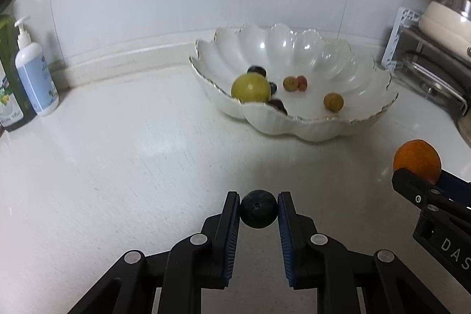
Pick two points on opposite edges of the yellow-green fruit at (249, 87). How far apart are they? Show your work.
Physical size ≈ 4.5 cm
Edges: (231, 87), (270, 87)
Size in the image = 270 - 231 = 39 px
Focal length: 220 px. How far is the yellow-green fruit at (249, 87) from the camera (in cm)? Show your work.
Distance from the camera = focal length · physical size / size in the image = 220 · 4.5 / 39 = 25.4 cm
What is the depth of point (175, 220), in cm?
17.8
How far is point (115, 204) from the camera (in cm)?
17.8
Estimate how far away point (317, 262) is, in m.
0.068
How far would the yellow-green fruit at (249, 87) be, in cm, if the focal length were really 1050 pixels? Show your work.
Distance from the camera = focal length · physical size / size in the image = 1050 · 4.5 / 39 = 121.2 cm
